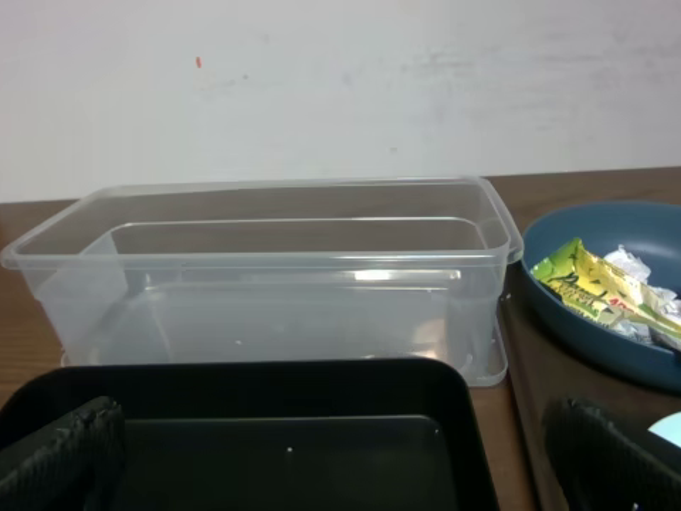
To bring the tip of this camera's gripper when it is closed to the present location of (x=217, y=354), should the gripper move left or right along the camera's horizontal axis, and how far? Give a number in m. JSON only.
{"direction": "left", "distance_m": 0.080}

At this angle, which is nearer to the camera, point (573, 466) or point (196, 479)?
point (573, 466)

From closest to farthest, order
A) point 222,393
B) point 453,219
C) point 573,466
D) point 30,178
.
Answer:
1. point 573,466
2. point 222,393
3. point 453,219
4. point 30,178

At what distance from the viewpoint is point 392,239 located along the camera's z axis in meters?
0.387

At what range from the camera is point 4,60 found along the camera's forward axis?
0.563m

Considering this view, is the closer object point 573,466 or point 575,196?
point 573,466

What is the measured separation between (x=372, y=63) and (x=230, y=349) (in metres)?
0.393

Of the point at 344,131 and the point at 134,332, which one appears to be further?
the point at 344,131

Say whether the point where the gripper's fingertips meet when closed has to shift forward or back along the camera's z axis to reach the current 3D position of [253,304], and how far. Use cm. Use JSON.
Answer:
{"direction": "forward", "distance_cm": 18.2}

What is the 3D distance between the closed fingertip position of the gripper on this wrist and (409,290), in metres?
0.168

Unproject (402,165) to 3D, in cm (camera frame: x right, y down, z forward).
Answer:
(8.0, -11.8, 60.8)

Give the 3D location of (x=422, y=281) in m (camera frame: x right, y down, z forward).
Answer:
(0.044, 0.014, 0.253)

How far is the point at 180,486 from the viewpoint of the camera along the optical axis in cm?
25.7

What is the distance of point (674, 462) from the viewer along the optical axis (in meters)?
0.065

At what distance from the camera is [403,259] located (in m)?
0.244

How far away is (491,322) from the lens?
275mm

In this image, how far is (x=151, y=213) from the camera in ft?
1.307

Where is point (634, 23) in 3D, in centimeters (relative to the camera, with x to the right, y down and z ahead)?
(32.4, -25.6, 50.9)

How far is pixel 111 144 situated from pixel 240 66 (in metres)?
0.212

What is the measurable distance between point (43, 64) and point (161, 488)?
0.552 metres

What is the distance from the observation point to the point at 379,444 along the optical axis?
27.3 centimetres

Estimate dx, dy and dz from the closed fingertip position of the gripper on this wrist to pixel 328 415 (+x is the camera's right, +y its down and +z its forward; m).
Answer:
(-0.005, 0.067, 0.197)

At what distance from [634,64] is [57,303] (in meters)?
0.627

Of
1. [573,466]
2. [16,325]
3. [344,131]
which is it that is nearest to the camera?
[573,466]

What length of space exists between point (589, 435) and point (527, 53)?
54.8 centimetres

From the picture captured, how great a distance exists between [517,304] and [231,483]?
0.821 feet

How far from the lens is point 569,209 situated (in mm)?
400
